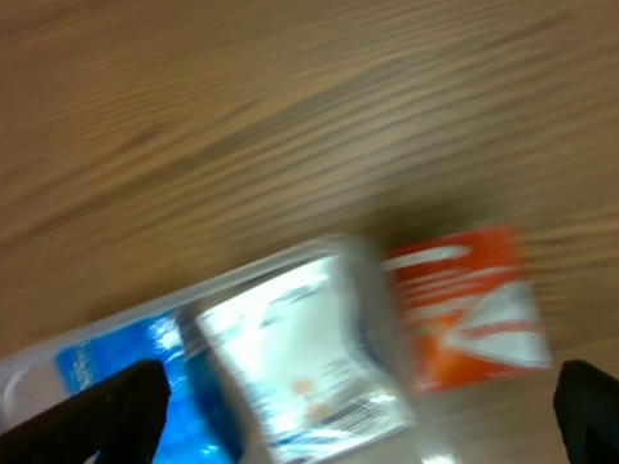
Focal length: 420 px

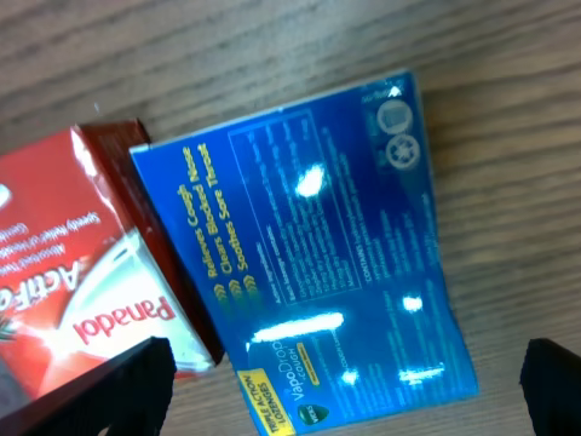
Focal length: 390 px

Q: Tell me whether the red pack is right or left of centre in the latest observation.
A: left
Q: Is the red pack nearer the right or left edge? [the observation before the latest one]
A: right
